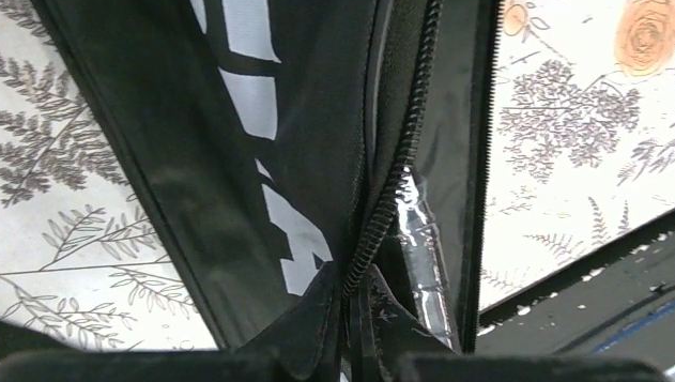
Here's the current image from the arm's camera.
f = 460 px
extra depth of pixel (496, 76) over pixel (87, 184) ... 3.2 cm
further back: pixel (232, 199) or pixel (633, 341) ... Pixel (633, 341)
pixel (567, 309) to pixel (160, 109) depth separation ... 9.6 cm
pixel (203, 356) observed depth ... 3.4 cm
